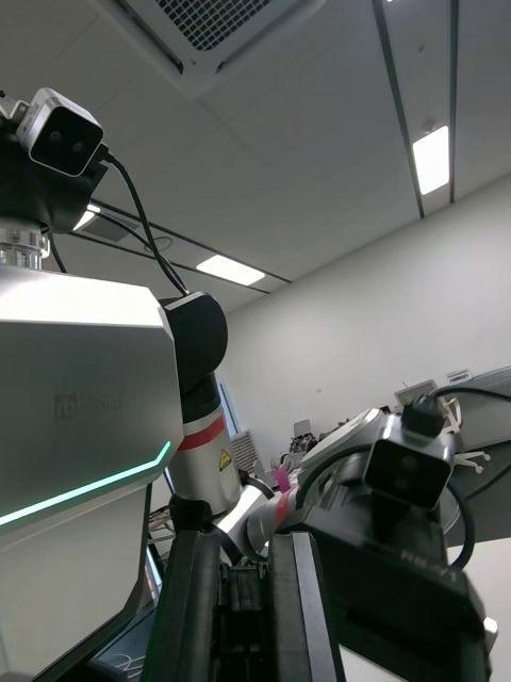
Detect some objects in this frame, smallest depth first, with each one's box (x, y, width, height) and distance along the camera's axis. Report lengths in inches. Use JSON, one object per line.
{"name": "white ceiling air conditioner", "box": [90, 0, 235, 97], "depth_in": 70.6}
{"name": "pink object", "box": [274, 467, 17, 25], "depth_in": 100.8}
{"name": "rectangular ceiling light", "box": [413, 126, 36, 69], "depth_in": 140.3}
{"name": "white monitor", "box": [394, 379, 44, 29], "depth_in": 158.2}
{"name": "rectangular ceiling light", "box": [197, 255, 67, 31], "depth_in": 175.2}

